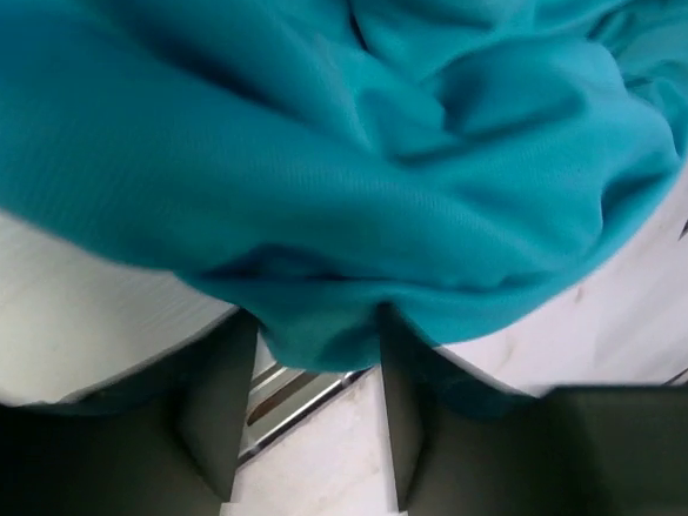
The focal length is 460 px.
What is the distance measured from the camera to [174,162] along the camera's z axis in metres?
0.09

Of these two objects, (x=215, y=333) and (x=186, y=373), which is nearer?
(x=186, y=373)

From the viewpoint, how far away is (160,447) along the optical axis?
64 millimetres

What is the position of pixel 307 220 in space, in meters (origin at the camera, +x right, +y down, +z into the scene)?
(-0.008, -0.008, 0.104)

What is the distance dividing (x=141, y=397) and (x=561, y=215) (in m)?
0.12

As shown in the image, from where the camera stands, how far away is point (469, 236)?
0.12m

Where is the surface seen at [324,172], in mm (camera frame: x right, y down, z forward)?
(-4, -18, 98)

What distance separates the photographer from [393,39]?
11.9cm

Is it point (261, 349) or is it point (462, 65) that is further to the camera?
point (261, 349)

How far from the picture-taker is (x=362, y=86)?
11.7 centimetres

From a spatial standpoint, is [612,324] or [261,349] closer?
[261,349]

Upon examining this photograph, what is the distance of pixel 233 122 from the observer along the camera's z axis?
3.50 inches

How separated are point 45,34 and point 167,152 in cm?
2.8

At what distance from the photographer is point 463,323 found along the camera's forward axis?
5.77 inches

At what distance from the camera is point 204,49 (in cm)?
8.5

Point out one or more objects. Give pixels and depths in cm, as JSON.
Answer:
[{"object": "teal t-shirt", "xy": [354, 152], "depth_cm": 10.2}]

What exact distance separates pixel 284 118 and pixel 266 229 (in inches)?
0.96

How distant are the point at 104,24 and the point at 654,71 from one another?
0.21 metres
